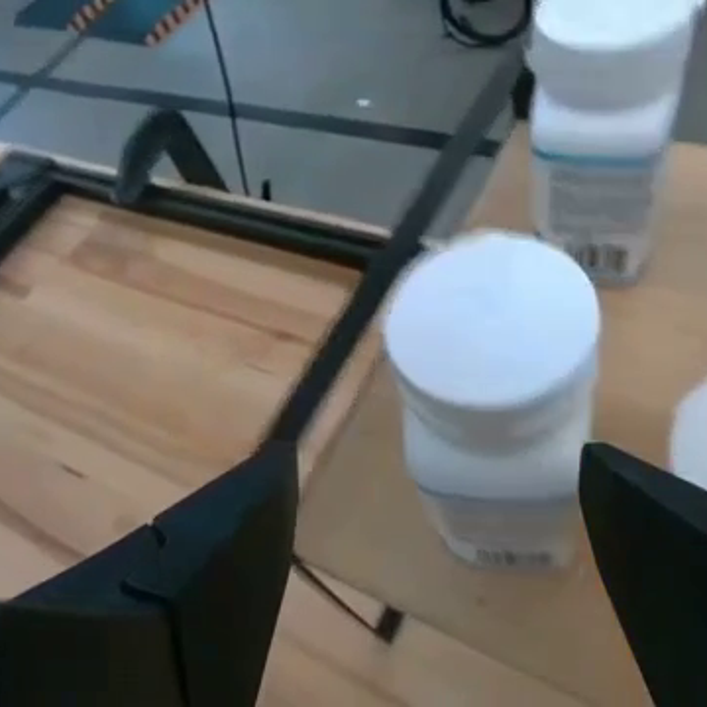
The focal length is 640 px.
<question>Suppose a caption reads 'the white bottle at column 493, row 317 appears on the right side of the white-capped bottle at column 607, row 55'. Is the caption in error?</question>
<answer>Yes</answer>
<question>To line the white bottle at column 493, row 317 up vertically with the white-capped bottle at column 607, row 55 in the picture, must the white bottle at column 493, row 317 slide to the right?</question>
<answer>Yes</answer>
